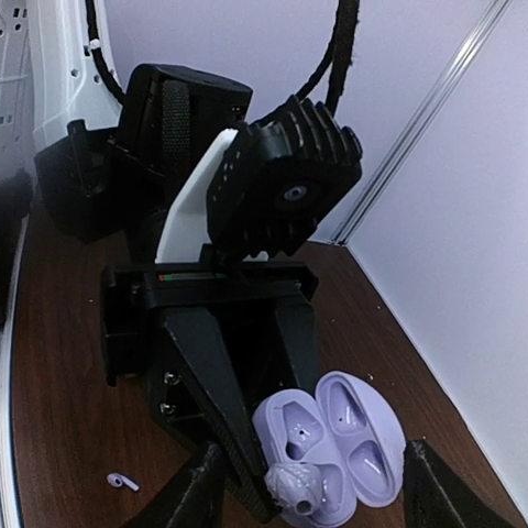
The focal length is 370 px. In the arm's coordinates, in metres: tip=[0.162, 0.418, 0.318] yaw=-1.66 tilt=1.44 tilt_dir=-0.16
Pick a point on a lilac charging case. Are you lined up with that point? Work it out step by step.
Lilac charging case: at (344, 431)
Where the gripper would land if lowered vertically: (307, 466)
Error right in the image ≈ 0.015 m
Error up in the image ≈ 0.017 m
Image right, in the arm's axes = (cos(yaw), sin(yaw)) = (cos(-1.66), sin(-1.66)) = (-0.089, -0.996)
Image up, in the arm's axes = (-sin(yaw), cos(yaw)) = (0.996, -0.089)
Move = error right × image right + error up × image up = 0.015 × (-0.089, -0.996) + 0.017 × (0.996, -0.089) = (0.016, -0.016) m
Target = tip + move = (0.162, 0.418) + (0.016, -0.016) = (0.178, 0.402) m
Distance to move = √(0.016² + (-0.016)²) = 0.023 m
Lined up (within 0.02 m)? 0.023 ≥ 0.02, so no
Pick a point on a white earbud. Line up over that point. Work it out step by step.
White earbud: at (116, 479)
Where the gripper would land if lowered vertically: (307, 466)
Error right in the image ≈ -0.056 m
Error up in the image ≈ 0.077 m, ignoring height (the point only appears below the landing spot because of the viewpoint)
Image right, in the arm's axes = (cos(yaw), sin(yaw)) = (cos(-1.66), sin(-1.66)) = (-0.089, -0.996)
Image up, in the arm's axes = (-sin(yaw), cos(yaw)) = (0.996, -0.089)
Move = error right × image right + error up × image up = -0.056 × (-0.089, -0.996) + 0.077 × (0.996, -0.089) = (0.082, 0.049) m
Target = tip + move = (0.162, 0.418) + (0.082, 0.049) = (0.244, 0.467) m
Distance to move = √(0.082² + 0.049²) = 0.096 m
Lined up to begin with (within 0.02 m)? 0.096 ≥ 0.02, so no
